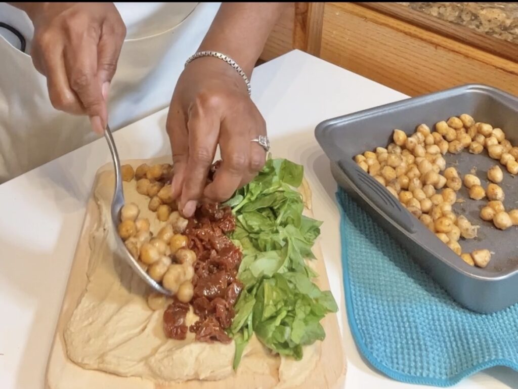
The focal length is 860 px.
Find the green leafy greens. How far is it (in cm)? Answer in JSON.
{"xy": [277, 264], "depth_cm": 73.6}
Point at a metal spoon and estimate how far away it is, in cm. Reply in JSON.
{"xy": [116, 217], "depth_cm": 75.7}
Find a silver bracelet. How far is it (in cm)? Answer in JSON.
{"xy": [226, 60], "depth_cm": 76.6}
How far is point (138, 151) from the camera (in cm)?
89.7
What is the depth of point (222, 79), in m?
0.746
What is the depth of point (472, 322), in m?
0.737
